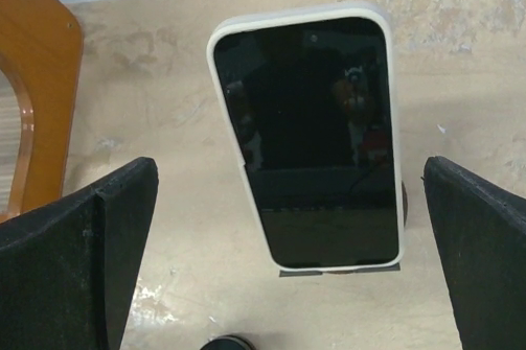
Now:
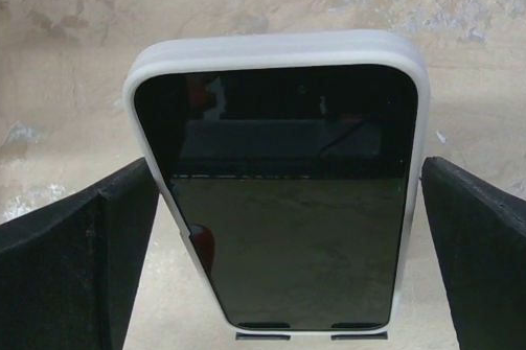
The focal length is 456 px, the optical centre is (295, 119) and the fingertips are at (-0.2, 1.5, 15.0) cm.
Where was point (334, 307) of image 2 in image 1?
[357, 250]
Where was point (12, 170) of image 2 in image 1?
[98, 173]
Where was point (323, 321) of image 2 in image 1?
[349, 258]
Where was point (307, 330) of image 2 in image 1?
[336, 266]
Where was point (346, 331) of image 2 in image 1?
[367, 265]
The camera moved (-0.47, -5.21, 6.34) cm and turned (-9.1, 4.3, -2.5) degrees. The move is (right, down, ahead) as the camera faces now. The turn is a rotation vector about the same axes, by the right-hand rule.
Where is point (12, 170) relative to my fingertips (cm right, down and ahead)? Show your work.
In image 1: (98, 173)
Lens distortion: small
Without the rotation = (98, 173) rotated by (9.1, -4.3, 2.5) degrees = (56, 91)
Disparity in y = 91 - 170 = -79 px
Pixels from centre = 91 - 119 = -28 px
Depth = (focal length · move down - pixels from centre · move ahead) / disparity = (456 · (-5.21) - (-28) · 6.34) / (-79) = (-2375.76 - (-177.52)) / (-79) = -2198.24 / (-79) = 27.8 cm
Right of the camera ≈ -17.5 cm
Down from the camera ≈ 3.2 cm
From the fingertips = (right, down, depth) - fingertips = (-17.5, 3.2, 27.8) - (-0.2, 1.5, 15.0) = (-17.3, 1.7, 12.8) cm
Between the fingers? no
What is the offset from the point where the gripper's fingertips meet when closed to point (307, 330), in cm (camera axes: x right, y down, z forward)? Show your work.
In image 1: (336, 266)
Lens distortion: small
Without the rotation = (336, 266) rotated by (9.1, -4.3, 2.5) degrees = (296, 190)
Disparity in y = 190 - 330 = -140 px
Pixels from centre = 190 - 119 = 71 px
Depth = (focal length · move down - pixels from centre · move ahead) / disparity = (456 · (-5.21) - 71 · 6.34) / (-140) = (-2375.76 - 450.14) / (-140) = -2825.9 / (-140) = 20.2 cm
Right of the camera = (x - centre x) · depth / focal length = (307 - 295) · 20.2 / 456 = 0.5 cm
Down from the camera = (y - centre y) · depth / focal length = (330 - 119) · 20.2 / 456 = 9.3 cm
From the fingertips = (right, down, depth) - fingertips = (0.5, 9.3, 20.2) - (-0.2, 1.5, 15.0) = (0.7, 7.8, 5.2) cm
Between the fingers? no
